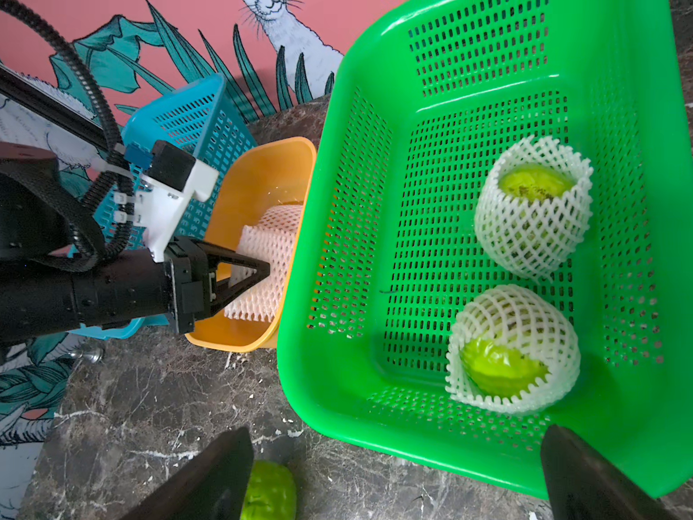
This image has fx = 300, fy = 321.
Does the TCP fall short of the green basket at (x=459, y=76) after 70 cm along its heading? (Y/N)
N
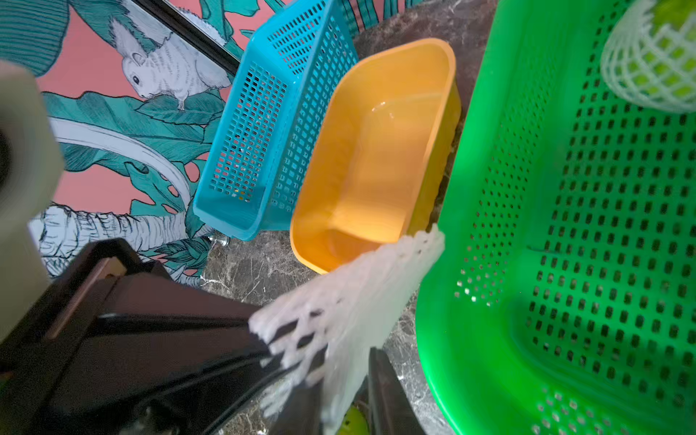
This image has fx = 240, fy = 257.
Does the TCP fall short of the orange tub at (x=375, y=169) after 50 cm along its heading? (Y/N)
N
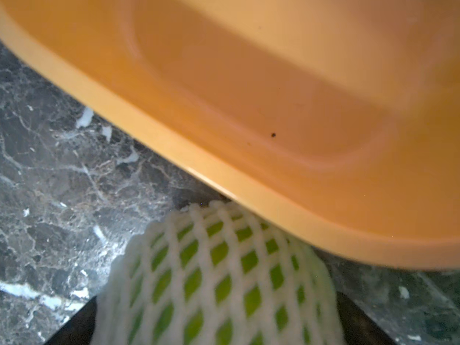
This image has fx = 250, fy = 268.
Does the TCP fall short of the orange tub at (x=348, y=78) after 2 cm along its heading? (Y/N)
Y
